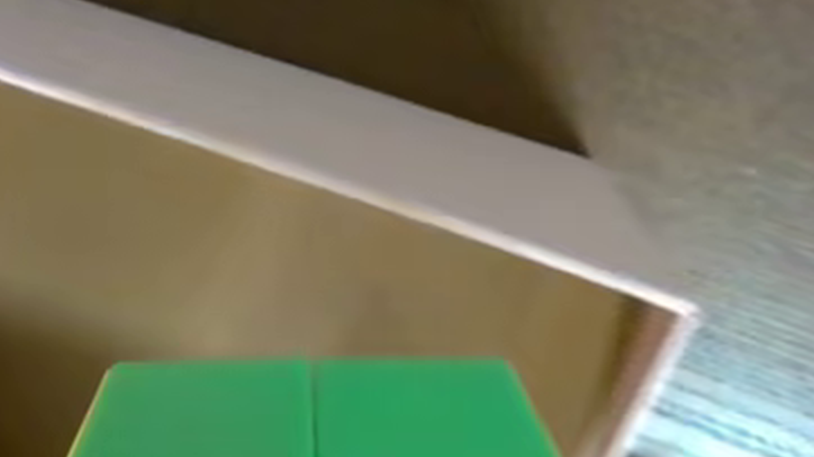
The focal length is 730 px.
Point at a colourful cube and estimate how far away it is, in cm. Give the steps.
Location: (196, 424)
Edge pixels: (84, 428), (313, 428)
Size in the image = 313 - 84 = 229 px
True size ≈ 2.5 cm
Depth = focal length * true size / size in the image = 730 * 2.5 / 229 = 8.0 cm
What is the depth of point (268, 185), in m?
0.225
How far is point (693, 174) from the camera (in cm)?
20.2
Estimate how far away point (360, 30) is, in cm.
20.6
